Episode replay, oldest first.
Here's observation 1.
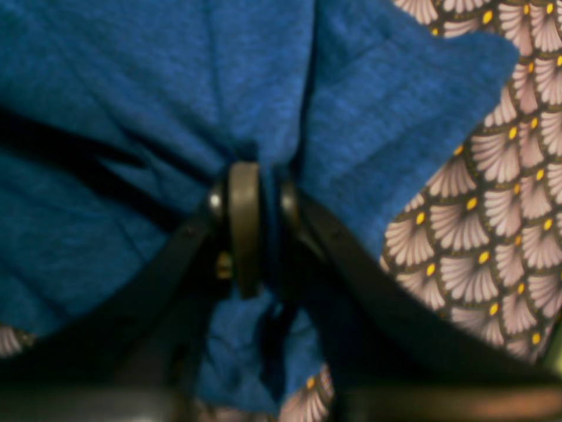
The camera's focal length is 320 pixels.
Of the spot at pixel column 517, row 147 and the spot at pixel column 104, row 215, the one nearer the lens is the spot at pixel column 104, row 215.
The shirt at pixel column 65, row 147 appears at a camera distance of 10.7cm.
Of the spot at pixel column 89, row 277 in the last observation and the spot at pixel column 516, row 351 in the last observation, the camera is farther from the spot at pixel column 516, row 351 in the last observation.
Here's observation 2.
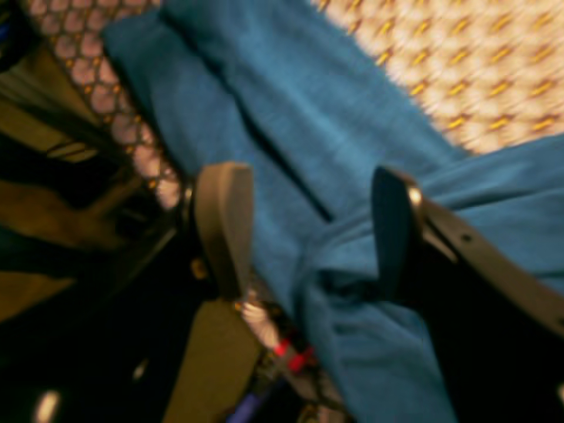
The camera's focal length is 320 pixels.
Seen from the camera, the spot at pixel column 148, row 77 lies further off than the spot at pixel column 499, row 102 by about 5.9cm.
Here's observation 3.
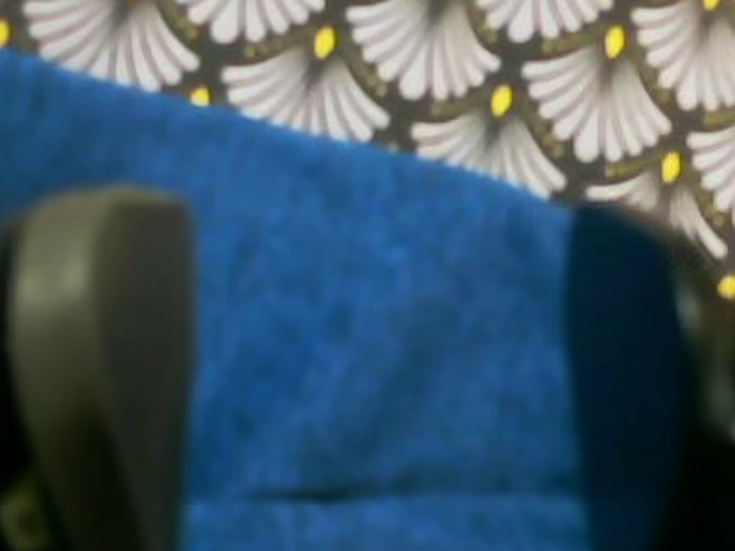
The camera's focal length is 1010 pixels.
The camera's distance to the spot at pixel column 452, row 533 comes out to 17.0cm.
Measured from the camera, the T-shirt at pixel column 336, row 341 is 17.6cm away.
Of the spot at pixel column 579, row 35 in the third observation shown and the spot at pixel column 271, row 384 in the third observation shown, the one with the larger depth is the spot at pixel column 579, row 35 in the third observation shown.
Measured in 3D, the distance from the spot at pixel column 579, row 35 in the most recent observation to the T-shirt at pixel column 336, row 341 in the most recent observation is 8.5cm.
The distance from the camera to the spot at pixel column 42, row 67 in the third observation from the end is 9.8cm.
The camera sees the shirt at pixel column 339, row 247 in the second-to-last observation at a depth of 20.0cm.
